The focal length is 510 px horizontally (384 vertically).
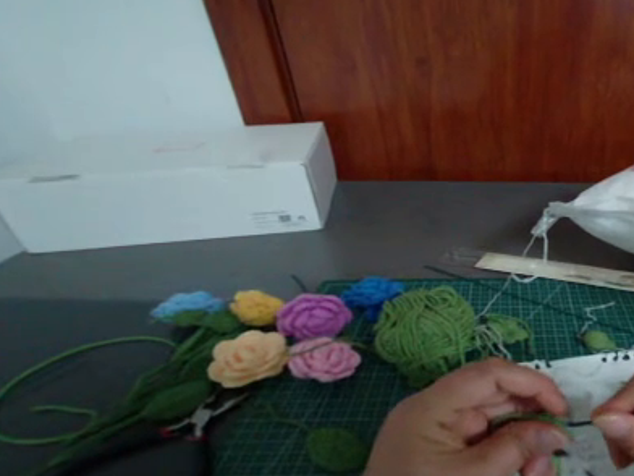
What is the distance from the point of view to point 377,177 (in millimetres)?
917

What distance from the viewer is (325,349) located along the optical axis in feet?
1.449

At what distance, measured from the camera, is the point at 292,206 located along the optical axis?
2.354ft

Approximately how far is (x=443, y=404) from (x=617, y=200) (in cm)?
30.0

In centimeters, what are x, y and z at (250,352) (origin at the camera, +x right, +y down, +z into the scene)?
(-4.7, 12.0, 46.4)

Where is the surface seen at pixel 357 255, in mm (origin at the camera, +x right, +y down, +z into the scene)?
(48, 28, 661)

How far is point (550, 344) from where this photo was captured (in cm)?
41.4

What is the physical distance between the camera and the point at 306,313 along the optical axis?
0.471 m

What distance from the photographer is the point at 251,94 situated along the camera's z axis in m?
0.871

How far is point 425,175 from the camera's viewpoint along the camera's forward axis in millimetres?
880

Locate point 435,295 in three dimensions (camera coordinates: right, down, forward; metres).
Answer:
(0.097, 0.066, 0.440)

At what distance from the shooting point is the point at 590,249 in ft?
1.672

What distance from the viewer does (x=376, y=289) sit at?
511mm
